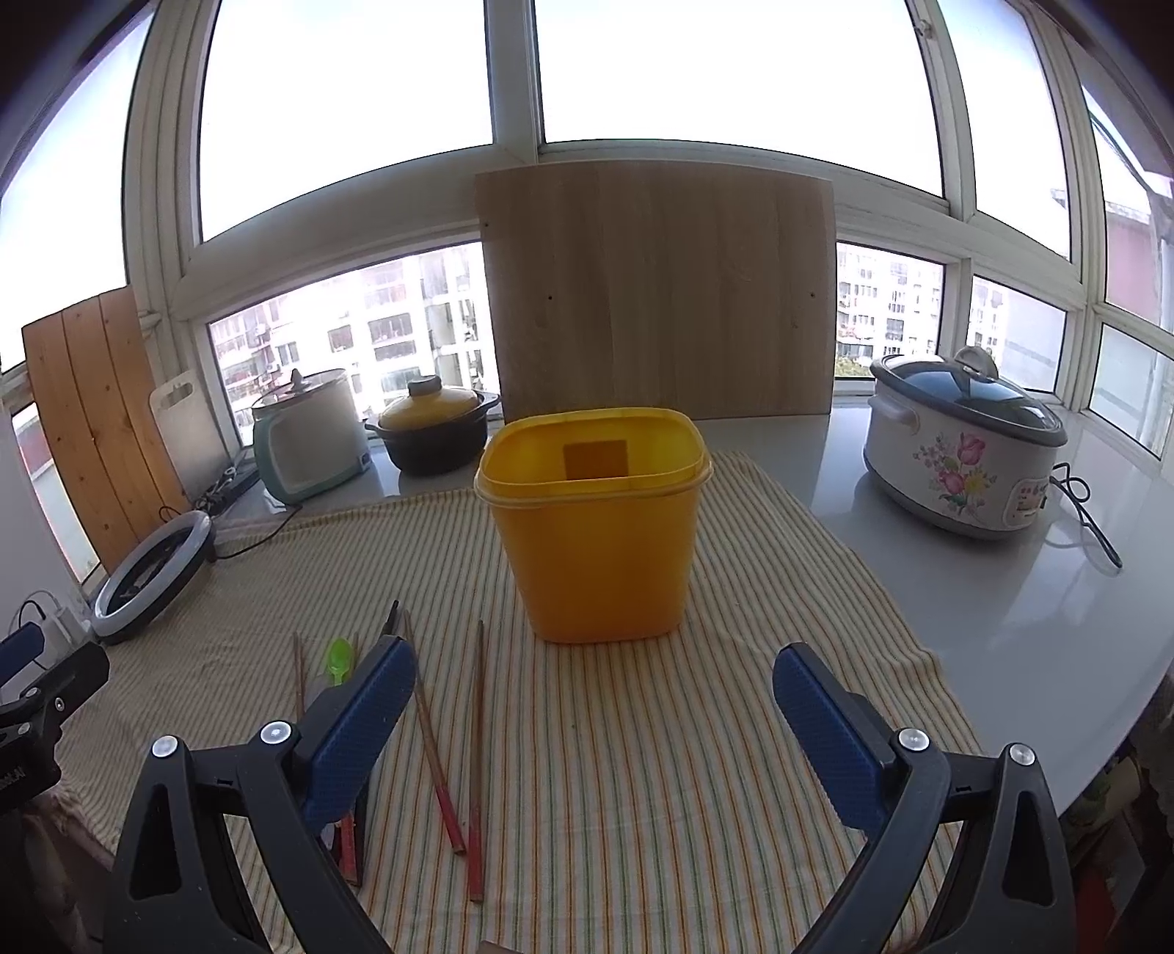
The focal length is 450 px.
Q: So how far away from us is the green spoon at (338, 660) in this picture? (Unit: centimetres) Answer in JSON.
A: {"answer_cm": 30.9}
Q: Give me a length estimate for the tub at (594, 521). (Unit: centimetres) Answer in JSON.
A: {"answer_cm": 17.5}
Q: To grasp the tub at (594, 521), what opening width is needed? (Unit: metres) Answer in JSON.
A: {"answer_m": 0.120}
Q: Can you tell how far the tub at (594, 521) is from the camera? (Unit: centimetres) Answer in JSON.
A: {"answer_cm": 25.5}
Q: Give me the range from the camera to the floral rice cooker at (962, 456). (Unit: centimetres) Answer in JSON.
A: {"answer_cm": 33.2}
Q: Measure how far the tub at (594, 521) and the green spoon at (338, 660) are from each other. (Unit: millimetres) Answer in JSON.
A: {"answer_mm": 242}
